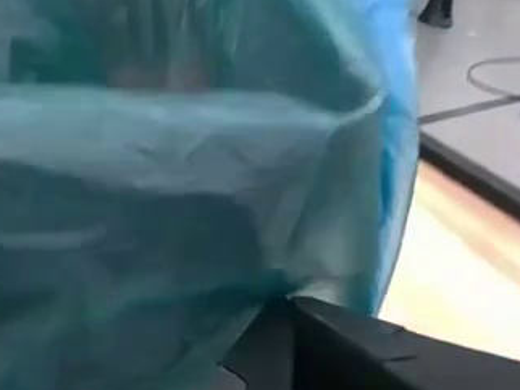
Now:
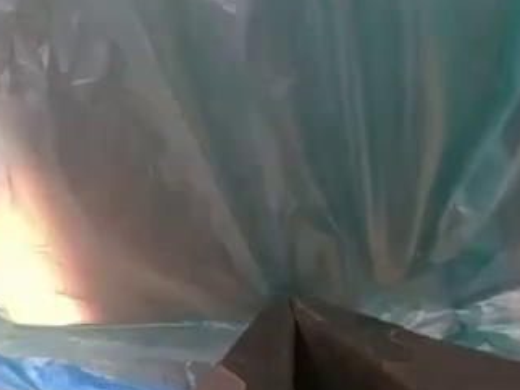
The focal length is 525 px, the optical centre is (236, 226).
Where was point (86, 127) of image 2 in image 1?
out of view
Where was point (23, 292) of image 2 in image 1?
out of view
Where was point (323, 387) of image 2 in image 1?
on the gripper
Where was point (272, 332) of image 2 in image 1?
on the gripper
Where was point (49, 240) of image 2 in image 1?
out of view
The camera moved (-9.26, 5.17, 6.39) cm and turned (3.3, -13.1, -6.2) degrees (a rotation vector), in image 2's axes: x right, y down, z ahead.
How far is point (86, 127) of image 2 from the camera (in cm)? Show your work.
Same point in image 1: out of view, so can't triangulate
Depth ≈ 11.7 cm
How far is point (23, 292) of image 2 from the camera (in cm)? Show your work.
Same point in image 1: out of view, so can't triangulate
Depth ≈ 13.5 cm
